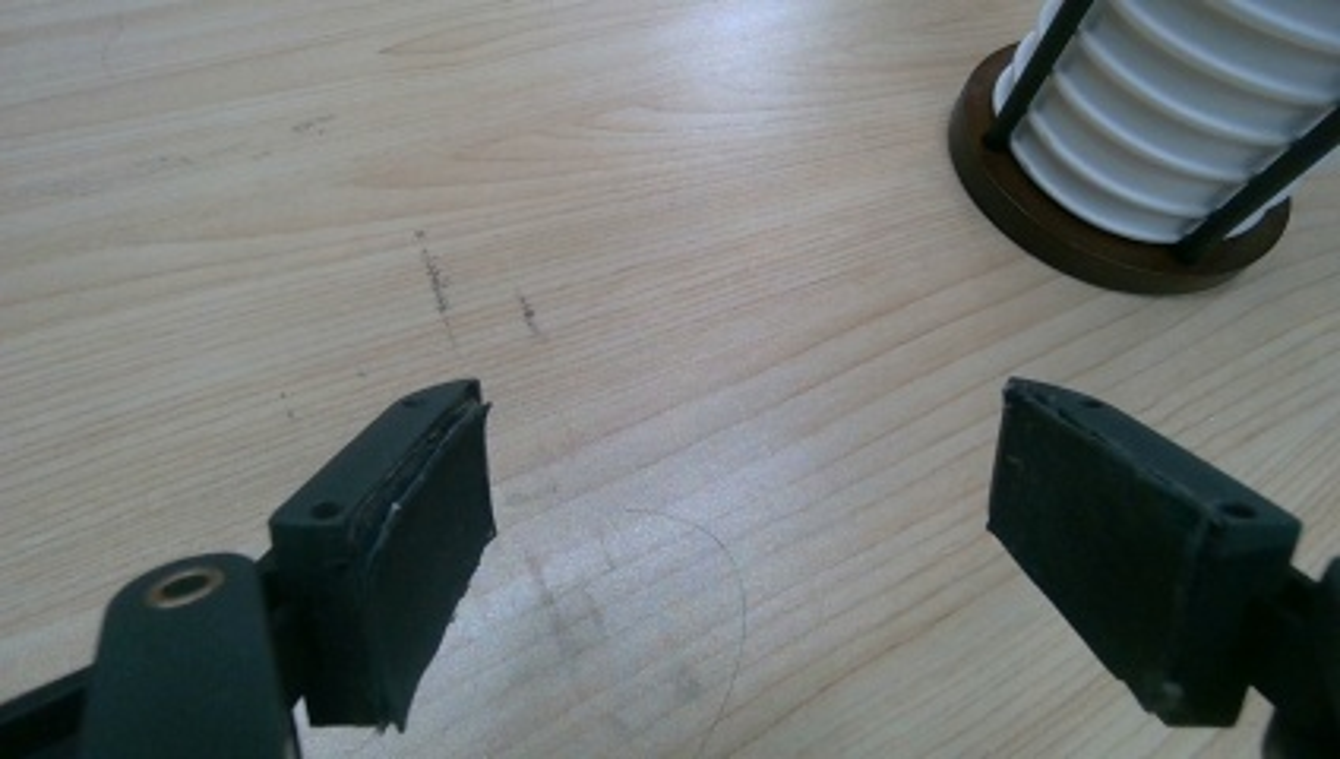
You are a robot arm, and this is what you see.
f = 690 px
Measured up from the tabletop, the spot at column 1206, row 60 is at six centimetres.
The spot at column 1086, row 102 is four centimetres above the tabletop.
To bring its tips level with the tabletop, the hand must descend six centimetres.
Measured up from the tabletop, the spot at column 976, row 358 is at zero centimetres.
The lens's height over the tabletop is sixteen centimetres.
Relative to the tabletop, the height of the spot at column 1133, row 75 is five centimetres.
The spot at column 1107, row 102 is four centimetres above the tabletop.
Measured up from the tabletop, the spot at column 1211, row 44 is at seven centimetres.
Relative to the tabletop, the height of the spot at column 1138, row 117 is four centimetres.
